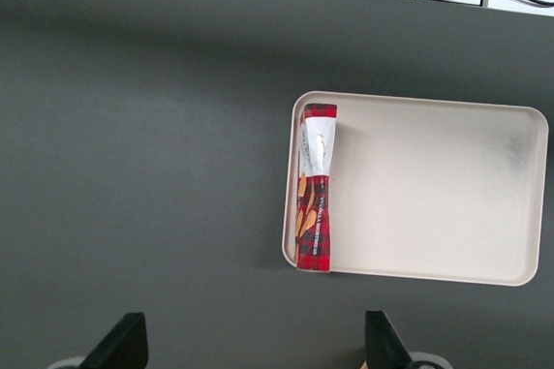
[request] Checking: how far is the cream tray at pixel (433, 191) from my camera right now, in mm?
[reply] Roughly 561 mm.
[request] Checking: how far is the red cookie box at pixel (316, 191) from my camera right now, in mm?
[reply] Roughly 470 mm.
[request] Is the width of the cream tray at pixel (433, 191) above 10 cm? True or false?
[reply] true
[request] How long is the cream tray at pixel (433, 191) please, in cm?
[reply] around 38.2 cm
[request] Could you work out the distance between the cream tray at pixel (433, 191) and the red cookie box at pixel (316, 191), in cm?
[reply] They're about 20.6 cm apart.
